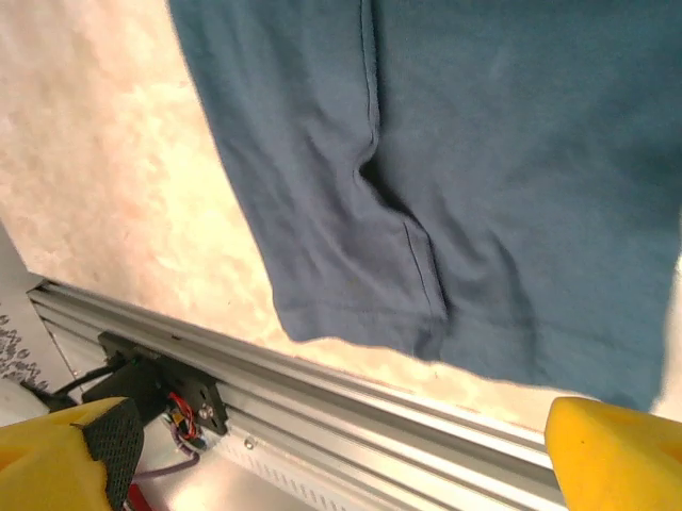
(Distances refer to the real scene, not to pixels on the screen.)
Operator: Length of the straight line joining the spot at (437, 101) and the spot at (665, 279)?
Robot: approximately 9.8 cm
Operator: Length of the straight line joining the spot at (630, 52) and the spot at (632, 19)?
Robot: approximately 0.8 cm
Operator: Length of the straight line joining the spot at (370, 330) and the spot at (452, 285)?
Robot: approximately 6.0 cm
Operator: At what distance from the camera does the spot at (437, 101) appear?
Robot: approximately 15.3 cm
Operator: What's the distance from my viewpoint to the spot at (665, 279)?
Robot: approximately 13.7 cm
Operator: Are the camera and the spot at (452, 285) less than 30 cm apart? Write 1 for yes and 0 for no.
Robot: 1
